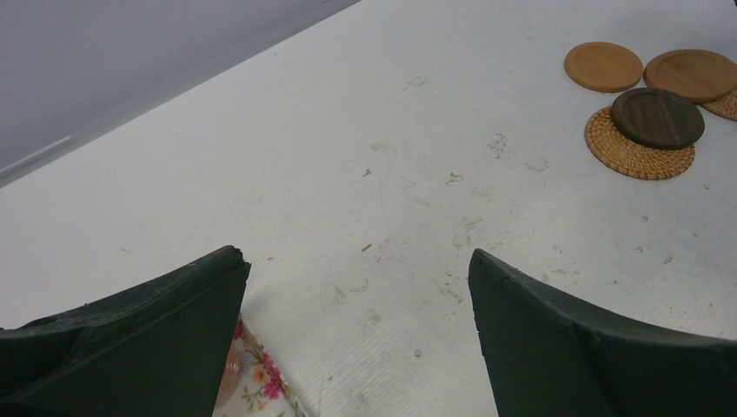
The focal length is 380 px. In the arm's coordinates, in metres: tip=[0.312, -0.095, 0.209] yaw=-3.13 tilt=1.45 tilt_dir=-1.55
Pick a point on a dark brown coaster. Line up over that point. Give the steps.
Dark brown coaster: at (659, 119)
Spot straight below the gripper: (379, 360)
Gap right in the image ≈ 0.311 m
Gap up in the image ≈ 0.243 m
Image right, in the arm's axes = (cos(yaw), sin(yaw)) = (cos(-3.13), sin(-3.13)) = (-1.000, -0.012)
Image up, in the arm's axes = (-sin(yaw), cos(yaw)) = (0.012, -1.000)
Move = gap right · image right + gap up · image up = 0.311 · (-1.000, -0.012) + 0.243 · (0.012, -1.000) = (-0.308, -0.247) m
Goal = tip + move = (0.312, -0.095) + (-0.308, -0.247) = (0.004, -0.342) m
Distance to move = √((-0.308)² + (-0.247)²) = 0.395 m
Lined up before moving (within 0.02 m)? 0.395 ≥ 0.02, so no
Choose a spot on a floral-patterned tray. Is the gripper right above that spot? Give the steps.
Floral-patterned tray: at (254, 394)
Spot straight below the gripper: (379, 360)
Gap right in the image ≈ -0.104 m
Gap up in the image ≈ -0.028 m
Image right, in the arm's axes = (cos(yaw), sin(yaw)) = (cos(-3.13), sin(-3.13)) = (-1.000, -0.012)
Image up, in the arm's axes = (-sin(yaw), cos(yaw)) = (0.012, -1.000)
Move = gap right · image right + gap up · image up = -0.104 · (-1.000, -0.012) + (-0.028) · (0.012, -1.000) = (0.104, 0.029) m
Goal = tip + move = (0.312, -0.095) + (0.104, 0.029) = (0.416, -0.066) m
Distance to move = √(0.104² + 0.029²) = 0.108 m
Lined up (within 0.02 m)? 0.108 ≥ 0.02, so no
